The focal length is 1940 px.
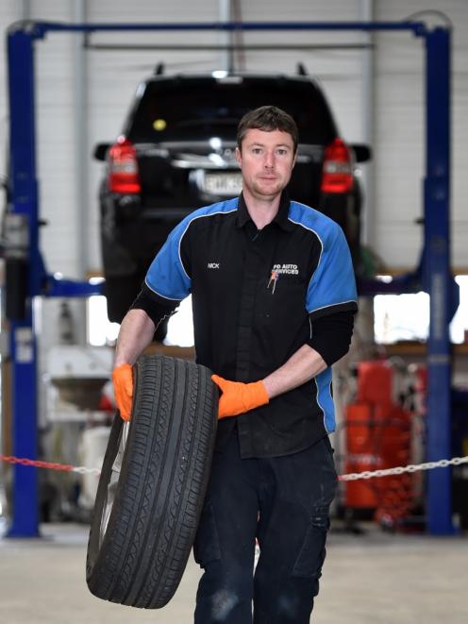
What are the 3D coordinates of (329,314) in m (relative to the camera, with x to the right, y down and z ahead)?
(0.26, 0.01, 5.20)

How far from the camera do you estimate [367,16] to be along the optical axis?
23602mm

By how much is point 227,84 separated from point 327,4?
12308 millimetres

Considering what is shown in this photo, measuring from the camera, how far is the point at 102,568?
500 centimetres

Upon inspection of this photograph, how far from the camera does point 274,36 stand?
2395cm

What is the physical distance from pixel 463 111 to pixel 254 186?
62.6 feet

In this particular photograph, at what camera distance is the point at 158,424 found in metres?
5.02

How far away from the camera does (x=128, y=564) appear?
16.3 ft

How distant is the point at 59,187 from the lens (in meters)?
24.1

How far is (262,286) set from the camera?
5189 millimetres

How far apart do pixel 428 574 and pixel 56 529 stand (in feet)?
16.2

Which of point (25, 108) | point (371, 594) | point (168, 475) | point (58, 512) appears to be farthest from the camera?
point (58, 512)

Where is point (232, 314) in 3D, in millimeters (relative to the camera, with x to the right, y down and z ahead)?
(-4, 8, 5198)

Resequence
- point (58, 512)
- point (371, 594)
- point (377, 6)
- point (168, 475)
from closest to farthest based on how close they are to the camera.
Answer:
point (168, 475)
point (371, 594)
point (58, 512)
point (377, 6)

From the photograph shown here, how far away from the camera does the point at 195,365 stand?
5.13 metres

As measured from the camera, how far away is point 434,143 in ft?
43.2

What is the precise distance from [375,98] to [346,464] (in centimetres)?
971

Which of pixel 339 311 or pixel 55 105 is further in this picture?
pixel 55 105

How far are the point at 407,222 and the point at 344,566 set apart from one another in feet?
44.1

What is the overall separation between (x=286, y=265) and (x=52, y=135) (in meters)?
19.1

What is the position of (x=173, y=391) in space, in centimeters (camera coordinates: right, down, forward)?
(-16, 21, 507)

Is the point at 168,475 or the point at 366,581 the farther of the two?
the point at 366,581

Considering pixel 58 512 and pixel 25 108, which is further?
pixel 58 512
